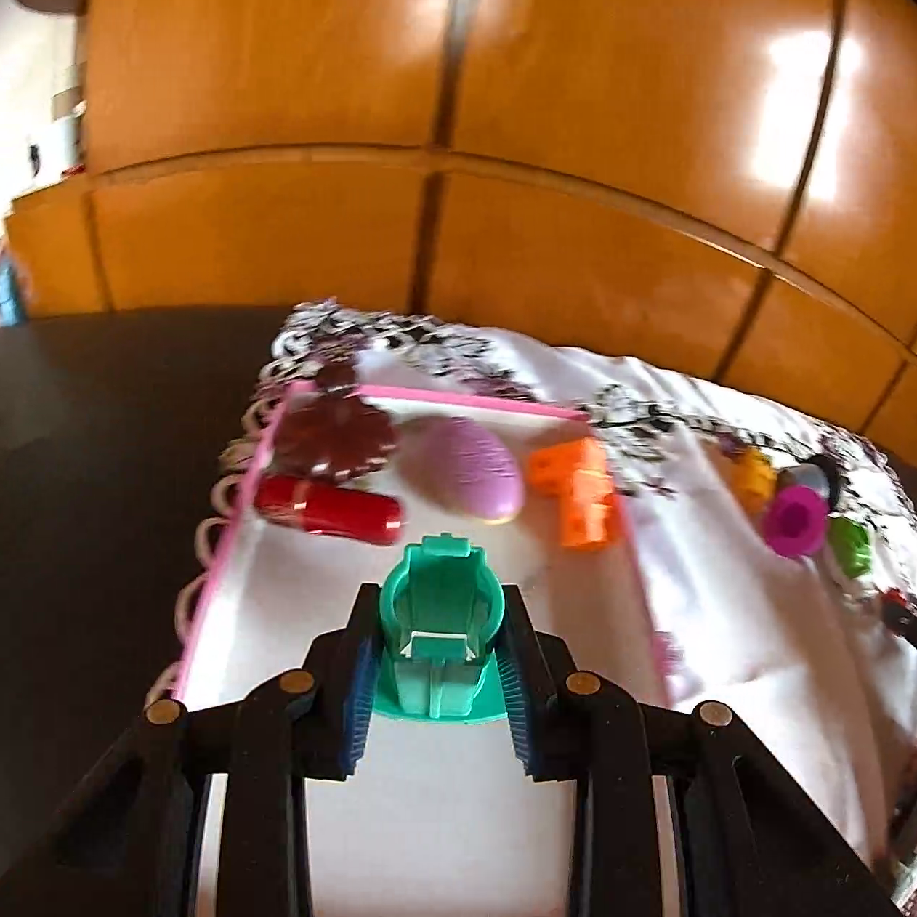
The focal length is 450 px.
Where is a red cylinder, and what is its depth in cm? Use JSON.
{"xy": [331, 511], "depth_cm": 20.5}
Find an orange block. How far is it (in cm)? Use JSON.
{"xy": [575, 499], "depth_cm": 22.4}
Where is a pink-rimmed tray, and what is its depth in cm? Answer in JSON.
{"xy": [226, 546], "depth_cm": 17.9}
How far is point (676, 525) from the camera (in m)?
0.26
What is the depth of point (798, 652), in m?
0.20
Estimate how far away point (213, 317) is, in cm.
38.1
